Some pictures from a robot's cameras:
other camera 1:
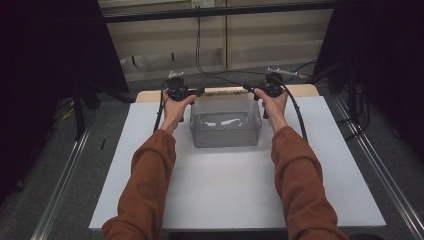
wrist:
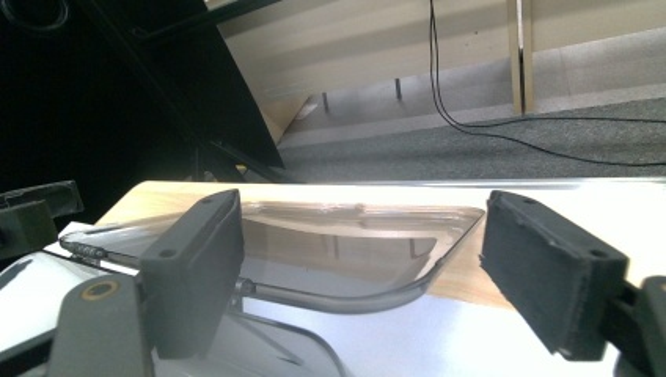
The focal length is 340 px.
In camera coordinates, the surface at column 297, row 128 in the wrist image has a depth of 1.91m.
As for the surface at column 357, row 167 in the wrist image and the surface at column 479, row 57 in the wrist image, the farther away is the surface at column 357, row 167 in the wrist image.
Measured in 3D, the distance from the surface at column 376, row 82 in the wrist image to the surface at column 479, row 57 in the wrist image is 0.39m.
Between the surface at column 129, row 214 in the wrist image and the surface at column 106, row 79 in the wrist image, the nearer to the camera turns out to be the surface at column 129, row 214 in the wrist image.
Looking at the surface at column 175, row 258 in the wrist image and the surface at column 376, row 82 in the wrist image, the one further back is the surface at column 376, row 82 in the wrist image.
